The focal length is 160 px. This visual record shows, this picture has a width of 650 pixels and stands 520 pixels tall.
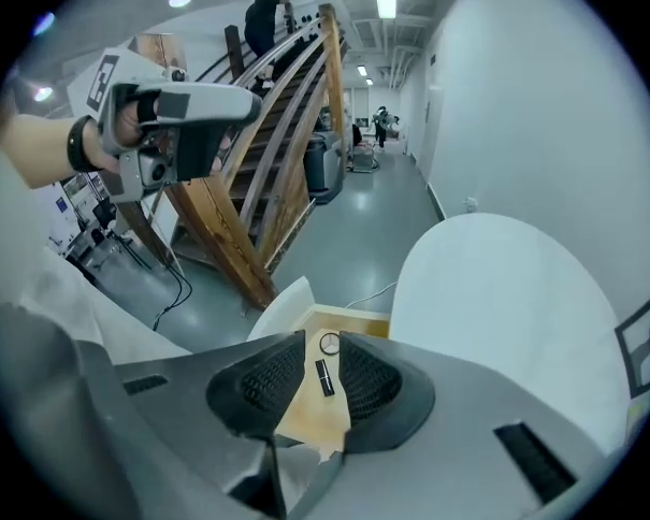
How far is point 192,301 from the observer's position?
103.3 centimetres

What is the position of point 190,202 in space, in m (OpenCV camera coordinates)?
(-0.416, -0.175, 0.400)

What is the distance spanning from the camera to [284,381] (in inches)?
3.24

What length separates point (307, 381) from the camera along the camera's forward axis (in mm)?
286

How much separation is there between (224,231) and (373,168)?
2.60 m

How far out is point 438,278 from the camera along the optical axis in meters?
0.16

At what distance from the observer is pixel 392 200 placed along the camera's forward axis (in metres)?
1.72

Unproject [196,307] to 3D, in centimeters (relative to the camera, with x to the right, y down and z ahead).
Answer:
(-95.3, 36.1, 99.6)

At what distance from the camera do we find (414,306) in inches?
5.81

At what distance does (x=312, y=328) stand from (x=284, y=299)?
0.386 feet

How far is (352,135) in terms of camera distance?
222.4 centimetres

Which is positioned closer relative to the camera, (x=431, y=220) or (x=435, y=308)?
(x=435, y=308)

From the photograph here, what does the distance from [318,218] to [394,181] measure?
1.40m

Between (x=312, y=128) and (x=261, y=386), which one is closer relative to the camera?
(x=261, y=386)

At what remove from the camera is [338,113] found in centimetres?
154.8

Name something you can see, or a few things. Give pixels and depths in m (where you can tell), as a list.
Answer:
- drawer floor [308, 413]
- stick [326, 378]: 0.284 m
- compact [329, 344]: 0.327 m

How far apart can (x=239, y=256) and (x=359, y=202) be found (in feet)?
4.76

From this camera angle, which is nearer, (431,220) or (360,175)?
(431,220)
